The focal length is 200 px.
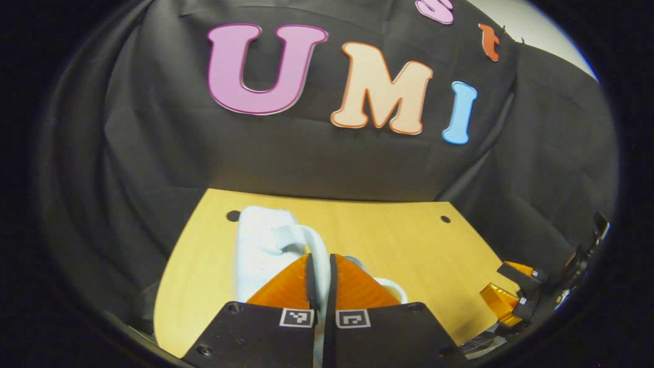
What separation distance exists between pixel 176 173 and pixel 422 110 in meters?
0.902

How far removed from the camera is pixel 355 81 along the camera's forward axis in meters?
0.473

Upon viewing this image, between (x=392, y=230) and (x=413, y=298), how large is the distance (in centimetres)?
29.1

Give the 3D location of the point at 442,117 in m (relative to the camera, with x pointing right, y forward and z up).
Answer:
(0.417, 0.582, 0.264)

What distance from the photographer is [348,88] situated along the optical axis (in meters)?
0.485

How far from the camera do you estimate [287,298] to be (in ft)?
0.273

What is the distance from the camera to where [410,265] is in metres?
0.505

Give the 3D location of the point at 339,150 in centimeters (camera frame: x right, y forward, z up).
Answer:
(4.1, 60.8, 11.9)

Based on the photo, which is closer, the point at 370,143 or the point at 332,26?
the point at 332,26

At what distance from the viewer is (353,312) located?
0.222 ft

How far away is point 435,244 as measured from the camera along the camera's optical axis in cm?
60.0

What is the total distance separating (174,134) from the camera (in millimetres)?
477

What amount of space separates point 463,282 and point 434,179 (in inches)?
19.41

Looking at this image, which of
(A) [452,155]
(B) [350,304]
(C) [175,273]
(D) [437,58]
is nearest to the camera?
(B) [350,304]

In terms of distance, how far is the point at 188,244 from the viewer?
426mm

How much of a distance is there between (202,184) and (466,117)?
106.0 cm

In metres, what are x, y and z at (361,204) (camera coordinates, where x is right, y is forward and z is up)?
(0.134, 0.755, -0.089)

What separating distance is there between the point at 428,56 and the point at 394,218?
667 millimetres

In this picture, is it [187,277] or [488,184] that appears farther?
[488,184]

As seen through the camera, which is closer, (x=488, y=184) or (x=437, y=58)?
(x=437, y=58)

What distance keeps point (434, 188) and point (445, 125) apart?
0.326 metres

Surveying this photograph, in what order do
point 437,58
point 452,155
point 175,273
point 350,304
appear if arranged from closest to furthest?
point 350,304, point 175,273, point 437,58, point 452,155

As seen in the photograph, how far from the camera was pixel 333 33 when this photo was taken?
14.77 inches
